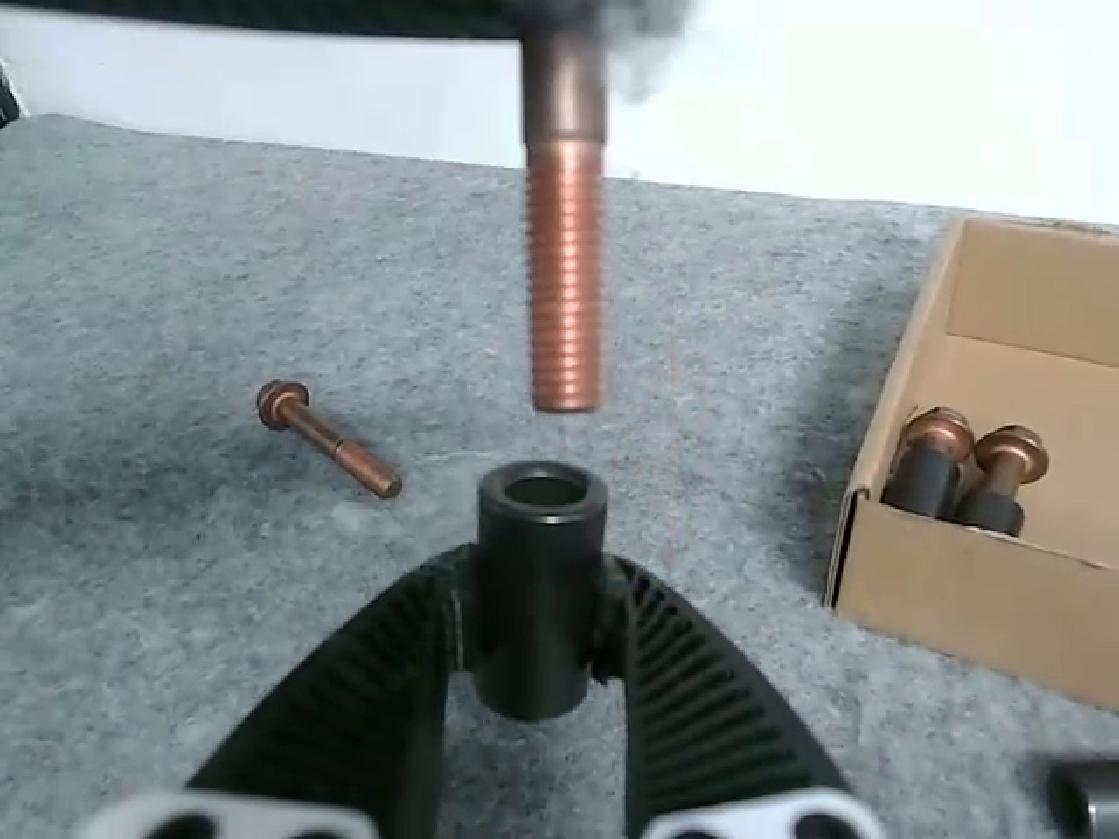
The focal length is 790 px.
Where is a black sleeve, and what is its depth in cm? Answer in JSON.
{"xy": [539, 603], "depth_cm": 11.3}
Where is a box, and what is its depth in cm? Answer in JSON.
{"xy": [910, 567], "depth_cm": 19.3}
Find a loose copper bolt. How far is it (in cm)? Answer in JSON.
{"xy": [327, 439], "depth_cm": 27.9}
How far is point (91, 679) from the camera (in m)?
0.218
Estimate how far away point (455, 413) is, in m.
0.298
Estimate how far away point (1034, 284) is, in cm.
28.9
